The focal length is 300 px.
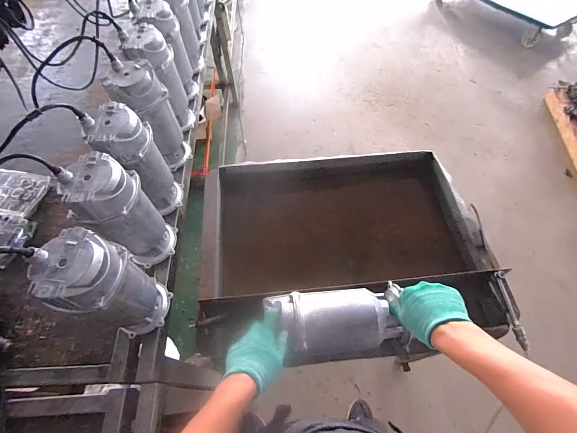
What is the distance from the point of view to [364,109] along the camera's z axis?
2.286 metres

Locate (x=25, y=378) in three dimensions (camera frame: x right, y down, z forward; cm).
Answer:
(-58.9, 36.4, 67.8)

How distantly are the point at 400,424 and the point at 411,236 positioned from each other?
918 mm

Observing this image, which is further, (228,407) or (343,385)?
(343,385)

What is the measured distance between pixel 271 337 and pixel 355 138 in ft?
6.106

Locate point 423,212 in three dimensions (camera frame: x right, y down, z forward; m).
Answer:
(0.433, -0.014, 0.975)

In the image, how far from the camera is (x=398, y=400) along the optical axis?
1355mm

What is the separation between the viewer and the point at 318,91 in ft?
8.264

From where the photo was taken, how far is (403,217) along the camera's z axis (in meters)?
0.998

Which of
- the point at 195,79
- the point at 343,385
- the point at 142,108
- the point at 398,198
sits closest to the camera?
the point at 142,108

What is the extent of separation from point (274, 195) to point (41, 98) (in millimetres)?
1017

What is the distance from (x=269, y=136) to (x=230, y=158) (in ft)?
1.105

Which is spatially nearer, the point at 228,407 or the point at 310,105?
the point at 228,407

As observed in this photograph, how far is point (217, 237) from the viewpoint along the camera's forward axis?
855mm

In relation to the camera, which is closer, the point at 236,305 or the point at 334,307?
the point at 334,307

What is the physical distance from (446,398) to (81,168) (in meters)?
1.586

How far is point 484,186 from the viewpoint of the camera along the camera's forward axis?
2013mm

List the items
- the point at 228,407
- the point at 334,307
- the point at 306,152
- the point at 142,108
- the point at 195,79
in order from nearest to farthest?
1. the point at 228,407
2. the point at 334,307
3. the point at 142,108
4. the point at 195,79
5. the point at 306,152

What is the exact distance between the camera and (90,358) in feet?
2.254

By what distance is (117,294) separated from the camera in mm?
541

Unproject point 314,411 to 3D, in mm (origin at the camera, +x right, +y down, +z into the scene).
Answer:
(115, 873, 1358)

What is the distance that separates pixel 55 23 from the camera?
1.460 m

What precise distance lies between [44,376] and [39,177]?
1.853ft
